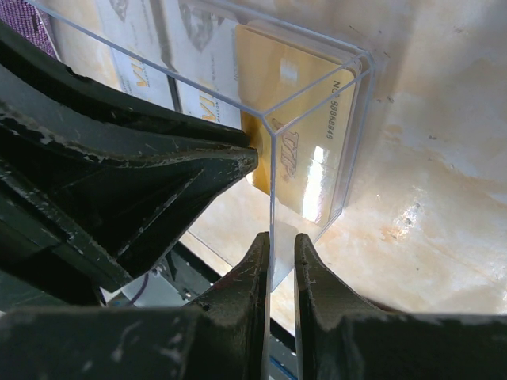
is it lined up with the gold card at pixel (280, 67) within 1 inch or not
No
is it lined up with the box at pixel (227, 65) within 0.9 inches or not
No
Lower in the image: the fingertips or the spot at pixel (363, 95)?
The fingertips are lower in the image.
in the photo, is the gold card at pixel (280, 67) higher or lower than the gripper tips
In the photo, the gold card at pixel (280, 67) appears higher than the gripper tips.
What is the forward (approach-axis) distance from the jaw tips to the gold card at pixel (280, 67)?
49 millimetres or so.
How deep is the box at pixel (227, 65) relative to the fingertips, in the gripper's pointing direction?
72 millimetres forward.
